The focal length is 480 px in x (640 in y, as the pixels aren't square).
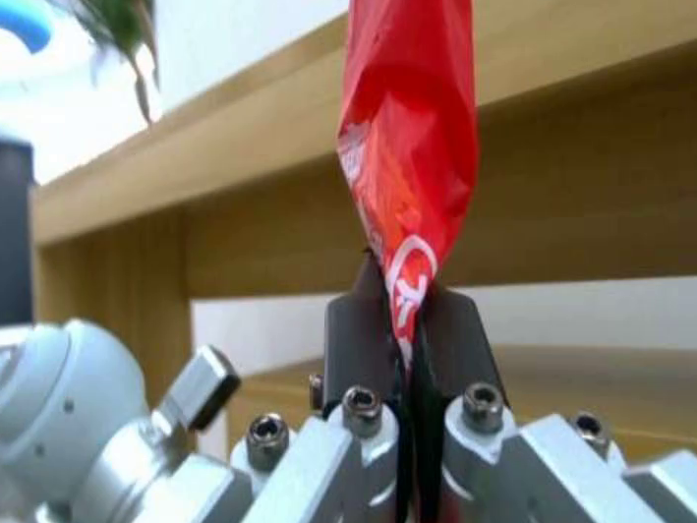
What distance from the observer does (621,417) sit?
1.228 feet

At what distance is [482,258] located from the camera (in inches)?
27.46

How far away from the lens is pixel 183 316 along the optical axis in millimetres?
1131

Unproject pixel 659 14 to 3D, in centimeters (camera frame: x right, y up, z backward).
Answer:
(19.5, 11.6, -30.1)

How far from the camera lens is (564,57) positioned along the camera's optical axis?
0.339m

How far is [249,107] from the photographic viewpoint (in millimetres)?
540

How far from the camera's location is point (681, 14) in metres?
0.293

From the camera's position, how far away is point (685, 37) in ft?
0.959

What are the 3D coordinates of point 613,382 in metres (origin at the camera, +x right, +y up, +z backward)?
(0.276, -0.095, -0.491)

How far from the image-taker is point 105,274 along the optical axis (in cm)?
102.7

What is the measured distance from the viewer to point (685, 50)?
29.7 centimetres

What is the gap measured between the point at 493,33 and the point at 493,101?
39 millimetres

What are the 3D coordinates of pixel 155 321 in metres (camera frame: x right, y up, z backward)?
(-0.443, -0.105, -1.097)
